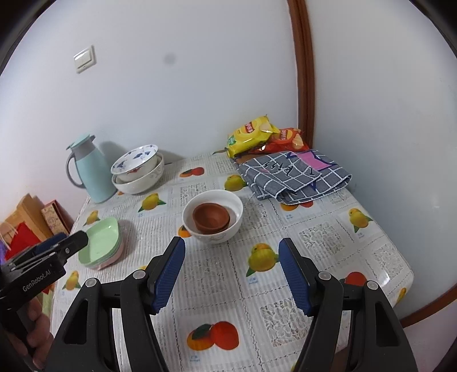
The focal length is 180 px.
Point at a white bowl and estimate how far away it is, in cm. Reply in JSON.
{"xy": [234, 208], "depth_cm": 36.3}
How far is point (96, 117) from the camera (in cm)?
45.7
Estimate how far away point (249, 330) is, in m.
0.21
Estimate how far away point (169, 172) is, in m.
0.59
